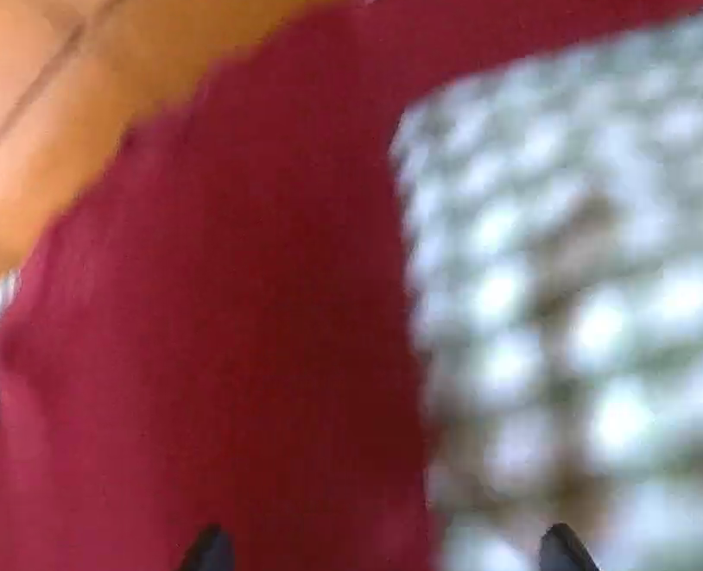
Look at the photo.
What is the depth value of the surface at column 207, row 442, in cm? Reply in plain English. Seen from the camera, the surface at column 207, row 442 lies at a depth of 23.3 cm.
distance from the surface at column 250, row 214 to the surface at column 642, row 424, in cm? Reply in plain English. A straight line from the surface at column 250, row 214 to the surface at column 642, row 424 would be 23.7 cm long.
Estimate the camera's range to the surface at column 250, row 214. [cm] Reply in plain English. From the viewpoint of this photo, the surface at column 250, row 214 is 30.6 cm away.
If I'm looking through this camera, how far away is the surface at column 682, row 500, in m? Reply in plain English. The distance between the lens and the surface at column 682, row 500 is 0.117 m.
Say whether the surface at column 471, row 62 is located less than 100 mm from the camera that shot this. No.
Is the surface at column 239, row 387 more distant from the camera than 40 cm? No.
